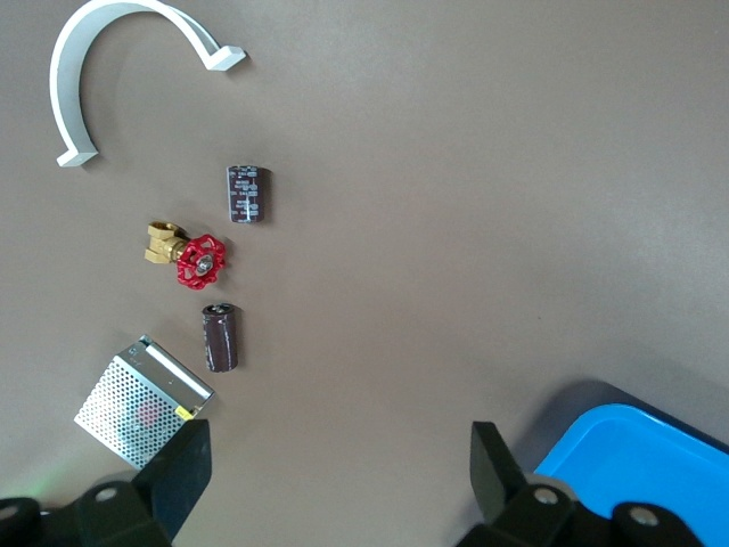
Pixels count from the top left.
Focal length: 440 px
**Question:** Check whether the distance from the camera to the point at [540, 465] exceeds 73cm.
**Answer:** no

**Question:** Give an estimate of the distance between the point at [465, 284] and the red-handled brass valve located at [188, 254]. [centimeters] Reply in plain English.
**Answer:** The actual distance between the point at [465, 284] and the red-handled brass valve located at [188, 254] is close to 24.1cm.

**Question:** Is the camera more than 18cm away from the red-handled brass valve located at [188, 254]?
**Answer:** yes

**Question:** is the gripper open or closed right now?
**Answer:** It's open, with the two fingers well apart.

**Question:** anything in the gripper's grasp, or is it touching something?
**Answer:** It isn't holding anything, though its left finger overlaps a perforated metal box in view and I can't tell if they touch.

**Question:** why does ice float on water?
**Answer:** Ice is less dense than liquid water because its molecules spread out into an open crystal structure when it freezes.

**Question:** I'd like the distance from the camera to the point at [261, 150]. [centimeters] Reply in plain English.
**Answer:** Judging by eye, the point at [261, 150] is 38.5cm from the camera.

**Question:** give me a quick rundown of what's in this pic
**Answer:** A wrist-camera view of a plain grey-brown surface with a white C-shaped piece, two dark cylindrical capacitors, a brass valve with a red handwheel, a perforated metal box and part of a blue tray, plus two black gripper fingers at the bottom edge.

